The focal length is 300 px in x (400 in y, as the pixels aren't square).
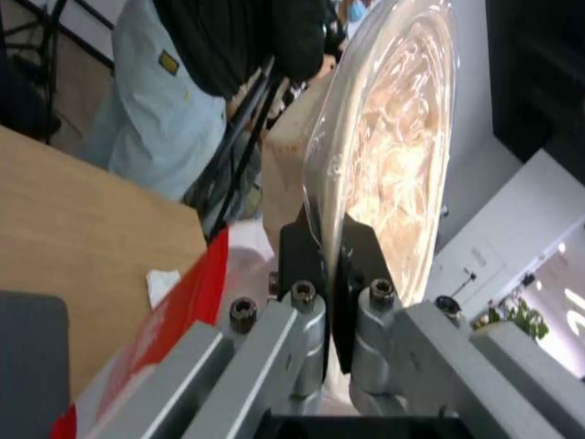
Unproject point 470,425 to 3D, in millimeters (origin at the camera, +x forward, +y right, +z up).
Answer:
(64, 38, -33)

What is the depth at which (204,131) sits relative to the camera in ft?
2.952

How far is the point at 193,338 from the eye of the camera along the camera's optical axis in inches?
3.19

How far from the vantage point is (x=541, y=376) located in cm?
6.9

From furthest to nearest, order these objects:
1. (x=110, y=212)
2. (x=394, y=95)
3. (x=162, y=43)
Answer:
(x=162, y=43) > (x=110, y=212) > (x=394, y=95)

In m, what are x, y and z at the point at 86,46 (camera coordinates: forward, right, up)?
(2.286, -1.575, 0.990)

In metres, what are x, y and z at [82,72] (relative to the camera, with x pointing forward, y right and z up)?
(2.128, -1.493, 0.783)

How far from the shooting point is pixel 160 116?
32.49 inches

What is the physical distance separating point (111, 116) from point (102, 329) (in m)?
0.665

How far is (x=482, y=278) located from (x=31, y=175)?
16.301 ft

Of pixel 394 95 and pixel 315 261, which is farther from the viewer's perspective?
pixel 394 95

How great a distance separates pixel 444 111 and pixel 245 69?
77.1cm

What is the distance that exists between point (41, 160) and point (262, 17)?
55.8cm

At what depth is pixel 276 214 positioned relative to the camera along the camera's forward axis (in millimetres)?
163

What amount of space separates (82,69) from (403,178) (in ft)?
8.607

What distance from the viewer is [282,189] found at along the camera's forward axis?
6.13 inches

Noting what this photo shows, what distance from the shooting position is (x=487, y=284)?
4226 mm

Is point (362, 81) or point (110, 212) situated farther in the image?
point (110, 212)

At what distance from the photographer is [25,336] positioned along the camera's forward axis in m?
0.344

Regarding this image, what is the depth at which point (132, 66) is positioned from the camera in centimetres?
80.1

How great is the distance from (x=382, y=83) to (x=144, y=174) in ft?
2.817

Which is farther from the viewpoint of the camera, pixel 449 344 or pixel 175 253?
pixel 175 253

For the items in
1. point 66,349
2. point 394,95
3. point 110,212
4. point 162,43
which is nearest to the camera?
point 394,95
